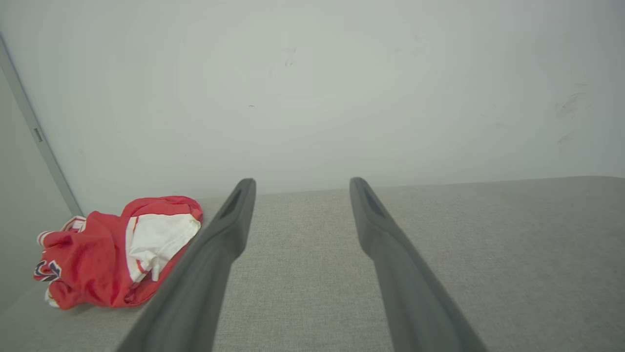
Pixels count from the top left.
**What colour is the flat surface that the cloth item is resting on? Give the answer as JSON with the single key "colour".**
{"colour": "grey"}

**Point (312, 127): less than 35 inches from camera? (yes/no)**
yes

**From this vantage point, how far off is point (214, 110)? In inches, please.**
24.5

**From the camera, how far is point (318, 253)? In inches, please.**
12.4

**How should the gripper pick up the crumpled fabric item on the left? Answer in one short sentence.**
Pinch a raised fold of the fabric and lift it slowly so it doesn't snag.

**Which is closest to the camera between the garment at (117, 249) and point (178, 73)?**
garment at (117, 249)

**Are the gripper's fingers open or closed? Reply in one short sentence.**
The gripper is open, with a clear gap between its fingers.

